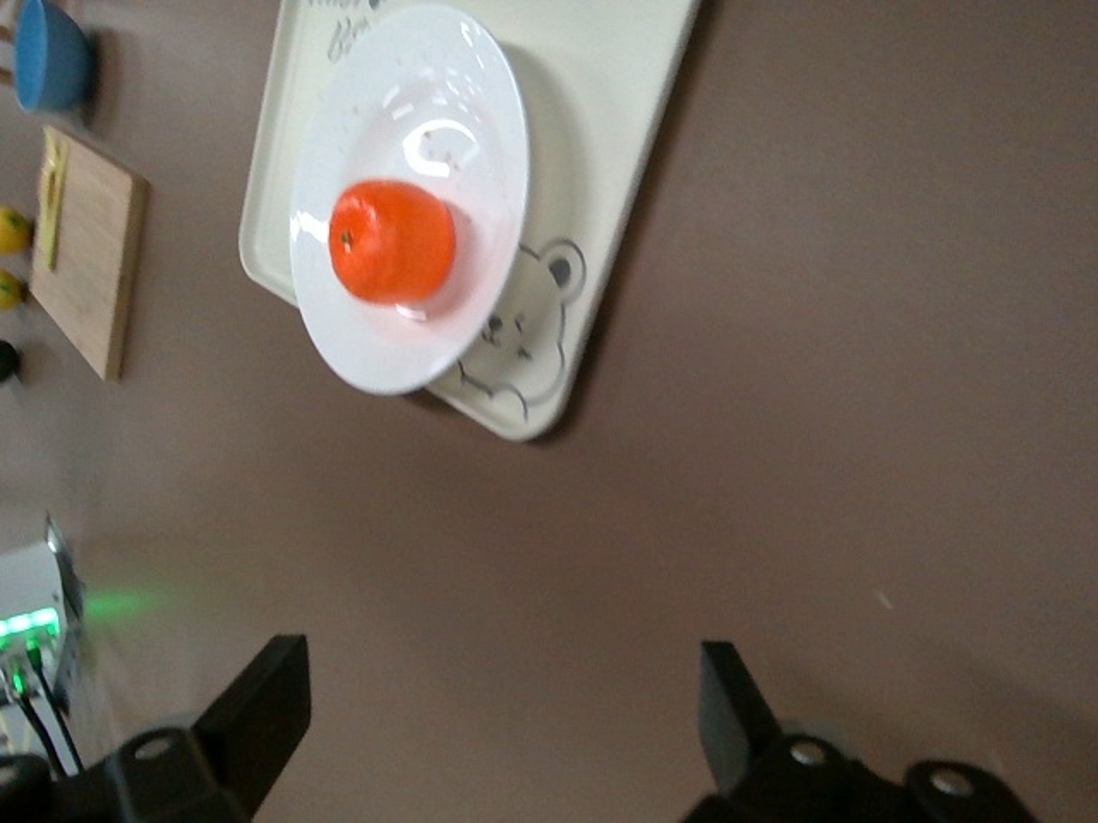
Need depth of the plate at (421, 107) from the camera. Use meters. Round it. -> Roughly 0.41 m
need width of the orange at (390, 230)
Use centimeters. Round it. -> Roughly 7 cm
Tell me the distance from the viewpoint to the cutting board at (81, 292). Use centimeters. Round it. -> Roughly 83 cm
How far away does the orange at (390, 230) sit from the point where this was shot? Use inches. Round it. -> Roughly 15 in
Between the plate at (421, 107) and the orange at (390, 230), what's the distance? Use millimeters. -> Roughly 100 mm
